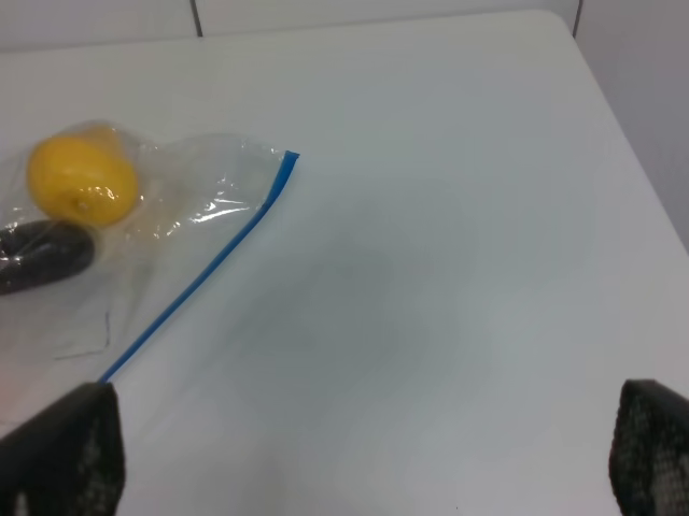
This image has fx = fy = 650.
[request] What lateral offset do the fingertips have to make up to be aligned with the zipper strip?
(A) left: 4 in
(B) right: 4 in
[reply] A
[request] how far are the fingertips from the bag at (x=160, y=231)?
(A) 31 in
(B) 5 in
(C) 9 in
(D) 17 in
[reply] D
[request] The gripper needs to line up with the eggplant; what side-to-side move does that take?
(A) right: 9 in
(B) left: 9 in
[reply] B
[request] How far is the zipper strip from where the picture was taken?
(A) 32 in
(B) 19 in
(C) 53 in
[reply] B
